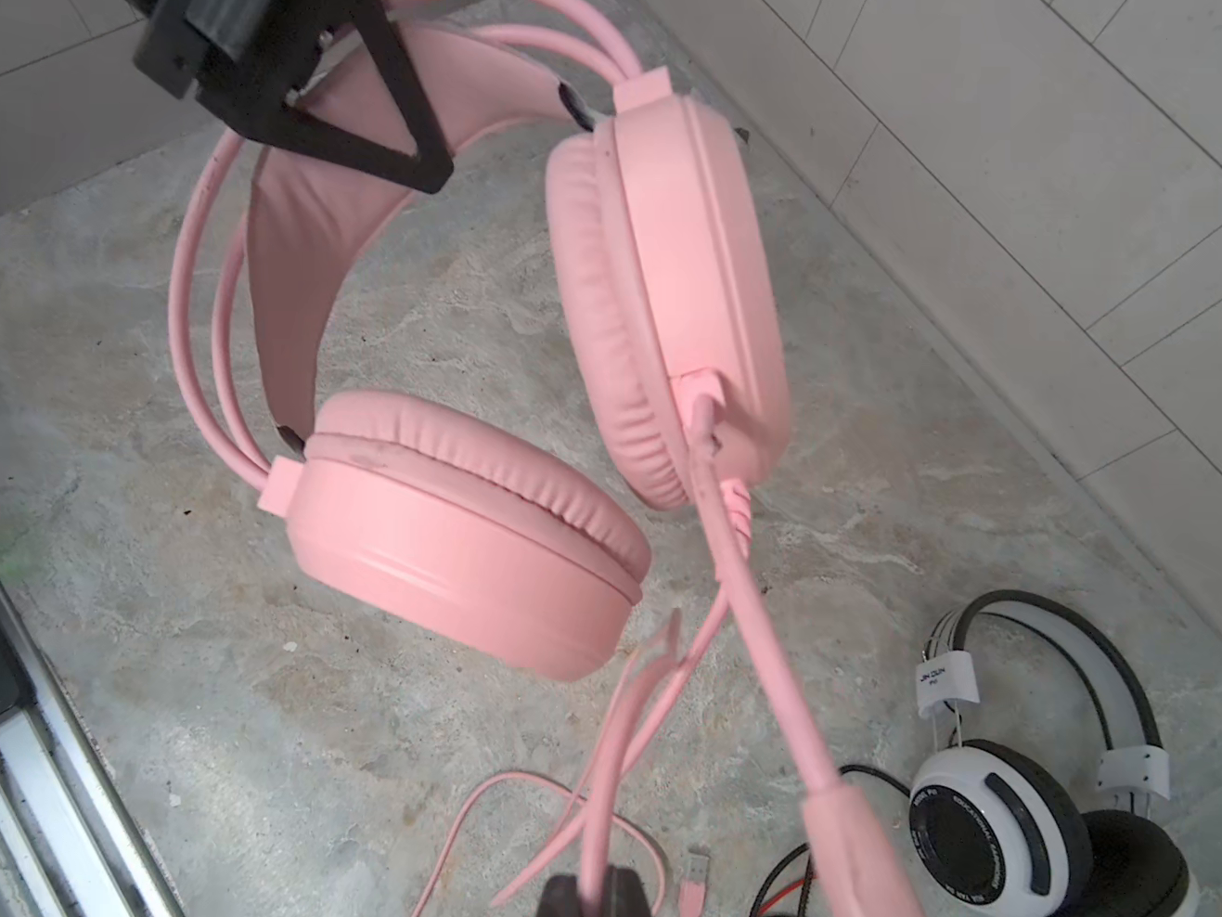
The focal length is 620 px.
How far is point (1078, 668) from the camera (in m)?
0.488
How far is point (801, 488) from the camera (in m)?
0.512
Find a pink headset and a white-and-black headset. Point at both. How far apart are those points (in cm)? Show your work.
Pink headset: at (442, 521), depth ≈ 15.2 cm
White-and-black headset: at (1079, 876), depth ≈ 35.5 cm
Gap in the image plane ≈ 36.1 cm
Depth gap = 35.5 - 15.2 = 20.3 cm
Distance = sqrt(gap in the image plane^2 + depth gap^2) = sqrt(36.1^2 + 20.3^2) = 41.4 cm
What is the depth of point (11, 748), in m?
0.400
